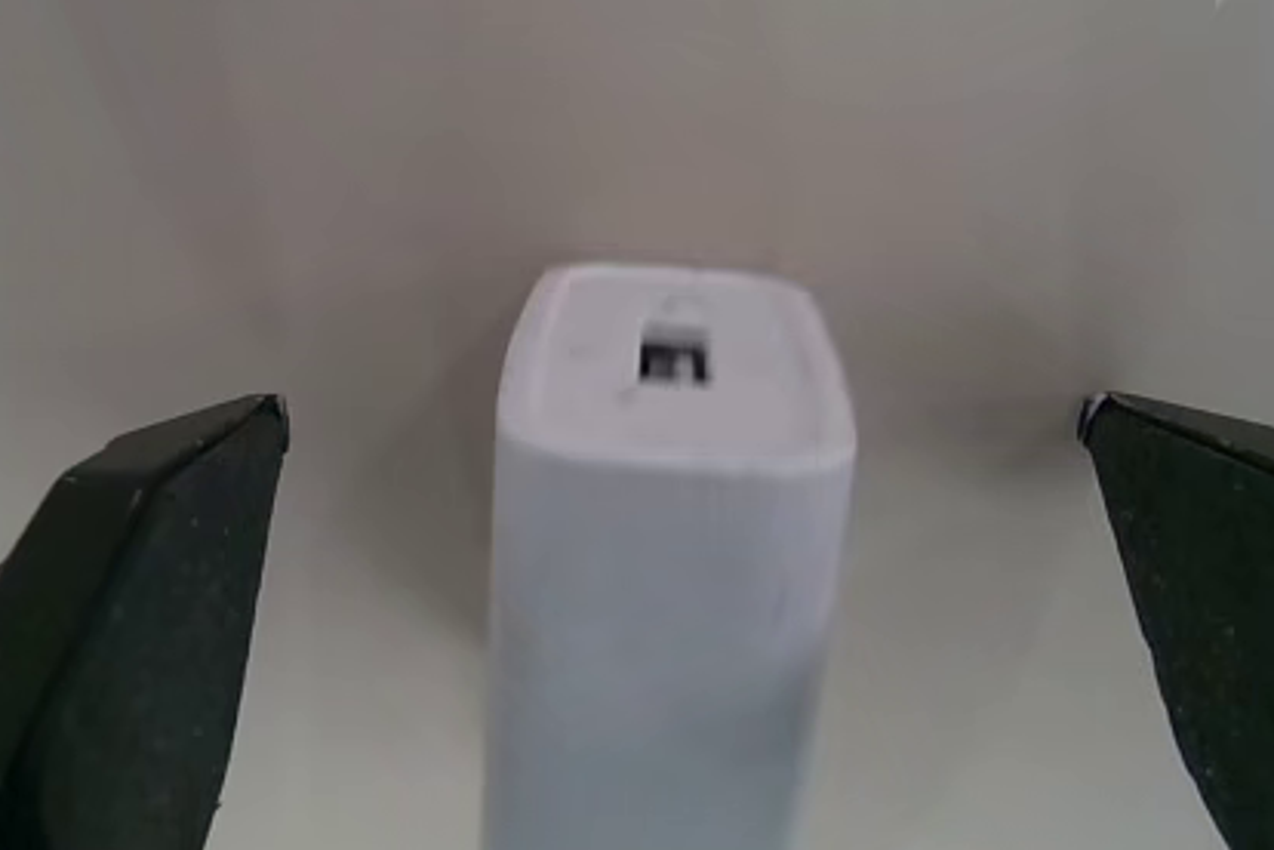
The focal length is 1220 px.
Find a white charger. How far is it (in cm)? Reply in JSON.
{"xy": [672, 651], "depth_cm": 8.1}
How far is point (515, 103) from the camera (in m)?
0.098
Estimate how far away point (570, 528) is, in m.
0.079
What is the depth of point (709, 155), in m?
0.099
